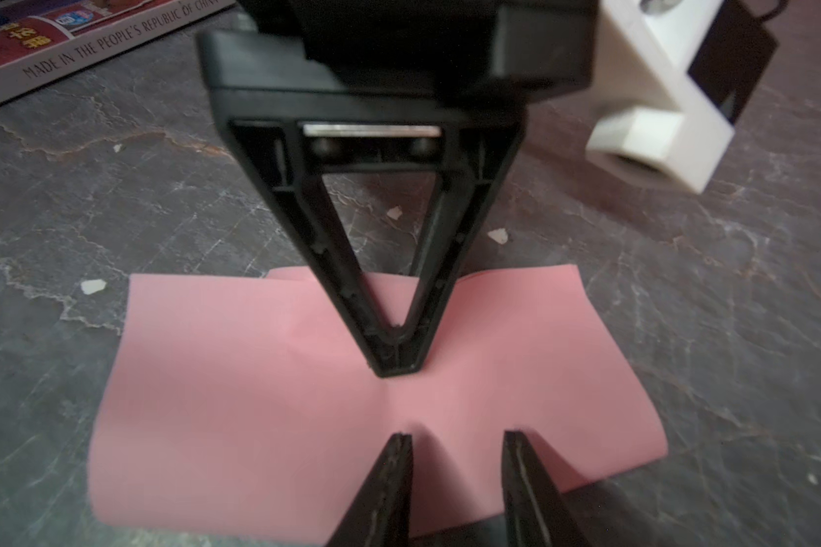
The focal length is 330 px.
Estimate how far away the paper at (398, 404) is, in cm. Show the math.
Physical size: about 17.4 cm
Edge pixels: (100, 406), (651, 404)
Apparent size = sqrt((651 - 100)^2 + (406 - 404)^2) = 551 px
Depth = focal length * physical size / apparent size = 330 * 17.4 / 551 = 10.4 cm
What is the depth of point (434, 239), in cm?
9.3
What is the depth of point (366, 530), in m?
0.062
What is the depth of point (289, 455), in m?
0.096
